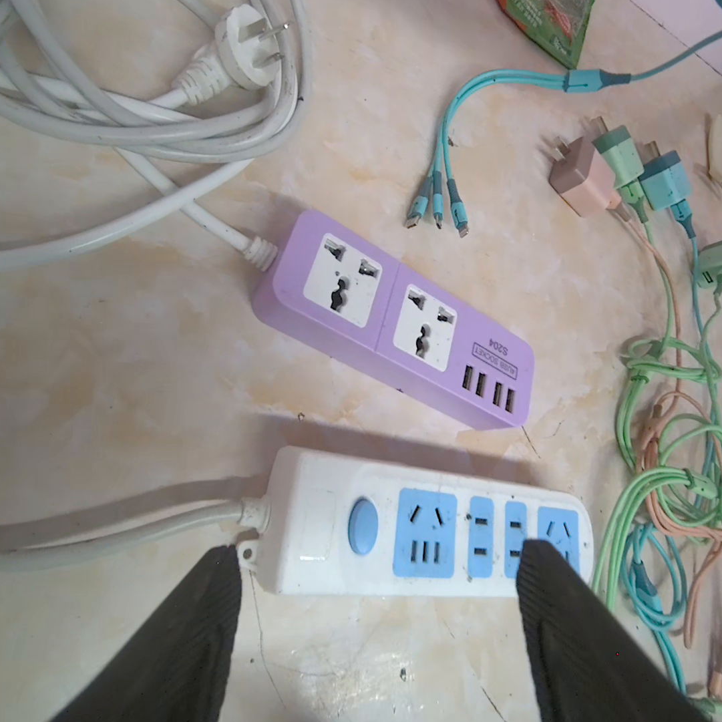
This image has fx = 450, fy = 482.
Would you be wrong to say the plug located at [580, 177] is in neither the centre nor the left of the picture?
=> No.
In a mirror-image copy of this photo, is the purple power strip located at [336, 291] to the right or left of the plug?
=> Right.
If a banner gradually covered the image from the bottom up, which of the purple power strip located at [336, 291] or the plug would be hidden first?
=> The purple power strip.
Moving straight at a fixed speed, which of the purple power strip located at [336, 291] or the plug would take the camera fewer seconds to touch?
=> The purple power strip.
